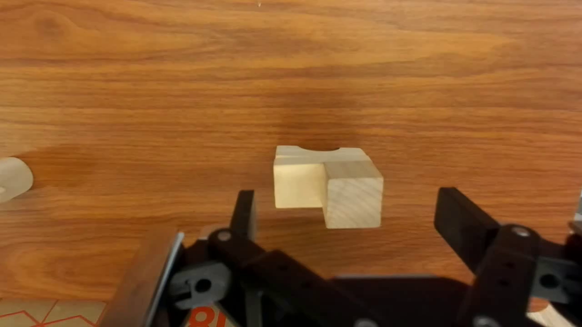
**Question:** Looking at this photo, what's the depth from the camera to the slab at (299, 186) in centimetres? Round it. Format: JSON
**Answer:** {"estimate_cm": 21}

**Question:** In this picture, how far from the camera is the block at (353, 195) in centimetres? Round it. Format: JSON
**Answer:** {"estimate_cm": 19}

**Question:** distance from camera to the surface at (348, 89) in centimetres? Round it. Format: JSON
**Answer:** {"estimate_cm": 24}

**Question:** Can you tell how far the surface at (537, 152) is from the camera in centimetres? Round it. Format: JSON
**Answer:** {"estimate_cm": 25}

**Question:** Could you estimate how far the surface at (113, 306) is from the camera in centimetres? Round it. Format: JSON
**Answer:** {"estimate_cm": 8}

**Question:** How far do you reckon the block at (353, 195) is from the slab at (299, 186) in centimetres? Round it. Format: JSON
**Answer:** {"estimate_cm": 4}

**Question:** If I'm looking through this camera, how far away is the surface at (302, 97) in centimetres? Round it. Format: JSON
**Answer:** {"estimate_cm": 24}

